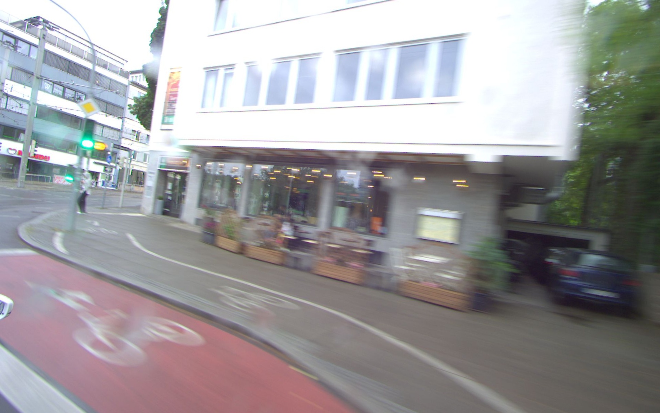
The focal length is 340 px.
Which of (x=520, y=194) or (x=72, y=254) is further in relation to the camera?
(x=520, y=194)

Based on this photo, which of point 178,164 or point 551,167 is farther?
point 178,164

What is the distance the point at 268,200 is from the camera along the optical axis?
2585 cm

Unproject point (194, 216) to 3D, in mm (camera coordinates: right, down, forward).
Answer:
(-6153, 41, 15237)

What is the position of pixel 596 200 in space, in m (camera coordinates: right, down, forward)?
(14.60, -0.82, 18.71)

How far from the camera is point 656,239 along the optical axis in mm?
9946

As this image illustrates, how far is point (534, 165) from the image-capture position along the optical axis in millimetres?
8763

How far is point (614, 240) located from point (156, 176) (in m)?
20.7

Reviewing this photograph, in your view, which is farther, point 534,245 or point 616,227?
point 534,245

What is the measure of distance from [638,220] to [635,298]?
14.5ft

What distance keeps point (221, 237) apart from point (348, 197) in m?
4.34

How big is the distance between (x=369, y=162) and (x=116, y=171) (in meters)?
48.8

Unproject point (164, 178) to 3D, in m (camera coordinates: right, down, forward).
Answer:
(-8.40, -1.80, 17.05)

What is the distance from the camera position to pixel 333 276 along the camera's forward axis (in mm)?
7946

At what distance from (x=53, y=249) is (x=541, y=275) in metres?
15.1

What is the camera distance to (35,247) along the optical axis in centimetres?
709

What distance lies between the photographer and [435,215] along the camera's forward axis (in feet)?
33.3

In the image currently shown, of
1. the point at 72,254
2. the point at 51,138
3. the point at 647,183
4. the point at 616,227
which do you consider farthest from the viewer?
the point at 51,138

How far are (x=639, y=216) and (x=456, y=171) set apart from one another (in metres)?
6.59

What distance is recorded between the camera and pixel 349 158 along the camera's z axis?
11.3 m

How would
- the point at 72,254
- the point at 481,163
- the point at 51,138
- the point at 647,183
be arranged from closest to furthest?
the point at 72,254, the point at 481,163, the point at 647,183, the point at 51,138

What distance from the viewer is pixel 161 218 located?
16202mm

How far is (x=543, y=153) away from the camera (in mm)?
7922
